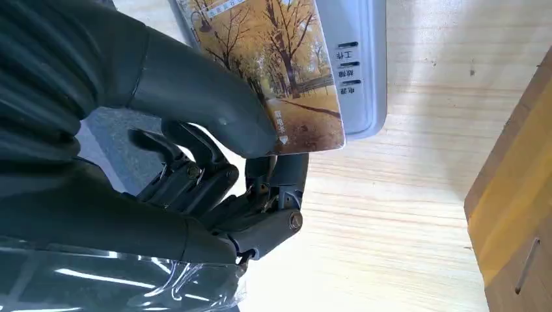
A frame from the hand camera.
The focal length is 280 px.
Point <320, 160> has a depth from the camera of 24 cm.
